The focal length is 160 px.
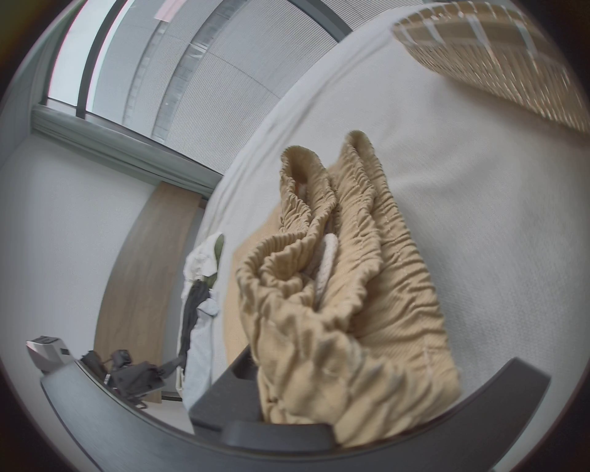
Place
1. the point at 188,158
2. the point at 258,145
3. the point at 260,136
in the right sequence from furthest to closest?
the point at 188,158, the point at 260,136, the point at 258,145

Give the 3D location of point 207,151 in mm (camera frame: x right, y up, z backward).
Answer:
(-700, 688, -1089)

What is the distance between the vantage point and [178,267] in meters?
0.89

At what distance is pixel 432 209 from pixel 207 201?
1.55m

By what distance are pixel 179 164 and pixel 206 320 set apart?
120.0 centimetres

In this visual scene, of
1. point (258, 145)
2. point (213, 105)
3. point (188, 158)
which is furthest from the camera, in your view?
point (188, 158)

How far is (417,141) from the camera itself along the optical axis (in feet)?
0.35

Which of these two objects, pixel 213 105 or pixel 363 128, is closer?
pixel 363 128

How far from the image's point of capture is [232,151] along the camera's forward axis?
1.12m

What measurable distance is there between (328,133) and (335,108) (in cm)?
7.3

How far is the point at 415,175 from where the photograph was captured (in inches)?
4.16

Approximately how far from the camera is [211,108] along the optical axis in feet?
2.79

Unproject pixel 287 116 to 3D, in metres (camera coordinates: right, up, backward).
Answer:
(-0.022, 0.384, -0.437)

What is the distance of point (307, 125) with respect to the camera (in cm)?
29.6

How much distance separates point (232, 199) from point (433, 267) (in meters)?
0.59

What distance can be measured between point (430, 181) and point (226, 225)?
0.53m

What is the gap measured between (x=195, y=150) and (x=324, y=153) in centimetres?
133.0

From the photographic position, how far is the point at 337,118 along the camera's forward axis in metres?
0.22

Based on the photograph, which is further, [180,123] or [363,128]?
[180,123]

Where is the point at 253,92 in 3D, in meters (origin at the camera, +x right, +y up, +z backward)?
(-0.268, 0.962, -0.817)

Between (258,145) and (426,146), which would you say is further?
(258,145)

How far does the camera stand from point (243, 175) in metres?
0.54

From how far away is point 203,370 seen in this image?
296 mm
